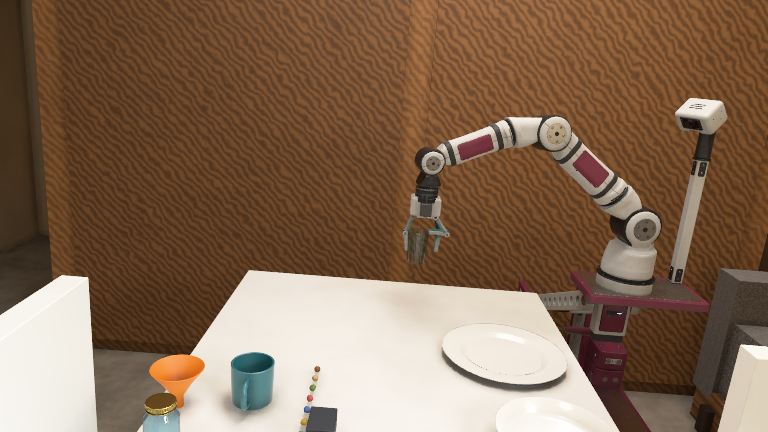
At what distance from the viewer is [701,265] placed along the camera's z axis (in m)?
2.613

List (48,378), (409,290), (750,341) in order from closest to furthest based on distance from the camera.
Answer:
1. (48,378)
2. (409,290)
3. (750,341)

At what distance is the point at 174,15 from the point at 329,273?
1.266 m

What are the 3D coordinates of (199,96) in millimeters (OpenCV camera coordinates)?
(-777, -503, 2462)

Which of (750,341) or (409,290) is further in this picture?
(750,341)

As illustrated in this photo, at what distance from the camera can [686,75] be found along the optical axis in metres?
2.401

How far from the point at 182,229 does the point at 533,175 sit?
5.140 ft

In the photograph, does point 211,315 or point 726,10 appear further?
point 211,315

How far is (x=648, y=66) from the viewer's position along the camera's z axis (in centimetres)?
239.5

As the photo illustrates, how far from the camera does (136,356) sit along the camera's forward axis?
2756mm

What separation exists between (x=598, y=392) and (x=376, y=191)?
1.216 meters

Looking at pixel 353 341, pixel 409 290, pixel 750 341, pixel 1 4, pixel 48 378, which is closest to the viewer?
pixel 48 378

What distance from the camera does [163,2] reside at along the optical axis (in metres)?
2.367

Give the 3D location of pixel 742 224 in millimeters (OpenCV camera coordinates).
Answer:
(1569, 37, 2560)

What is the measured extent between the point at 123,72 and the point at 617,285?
2077 millimetres

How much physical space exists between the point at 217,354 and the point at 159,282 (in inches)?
57.07

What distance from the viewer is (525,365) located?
143.7 centimetres

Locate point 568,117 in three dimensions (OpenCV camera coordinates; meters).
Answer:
(0.774, -0.413, 2.455)

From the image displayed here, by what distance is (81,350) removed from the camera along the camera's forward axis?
106.2cm

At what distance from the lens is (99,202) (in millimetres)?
2592

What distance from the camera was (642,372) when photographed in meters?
2.757

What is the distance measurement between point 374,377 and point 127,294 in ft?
5.887

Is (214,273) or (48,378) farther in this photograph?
(214,273)
